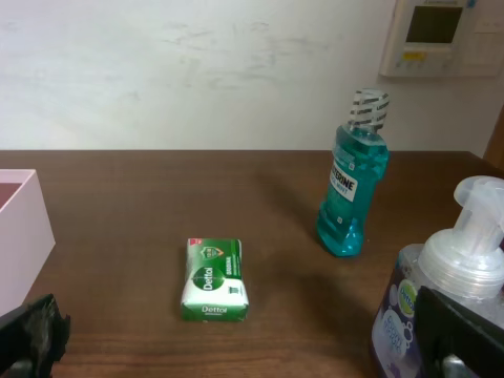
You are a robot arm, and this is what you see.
Input: Sweeping sideways from the photo's centre, which direction gets you to the teal mouthwash bottle at pixel (360,150) before you hit the edge, right or left?
Output: Right.
Input: If you number the objects in this photo along a horizontal line so that the green soap packet at pixel (213,302) gets a larger number than the pump bottle at pixel (459,266), do you start counting from the left or right?
Output: Right.
Input: To place a cup beside the green soap packet at pixel (213,302) on the side away from the pump bottle at pixel (459,266), should it go left or right of the green soap packet at pixel (213,302) in the image?
Output: Left.
Input: If depth keying removed only the more distant of the teal mouthwash bottle at pixel (360,150) and the pump bottle at pixel (459,266), would the pump bottle at pixel (459,266) disappear from the picture?
Output: No.
Input: Suppose the teal mouthwash bottle at pixel (360,150) stays put and the gripper edges left from the camera's view. Does the gap between them shrink?
Output: No.
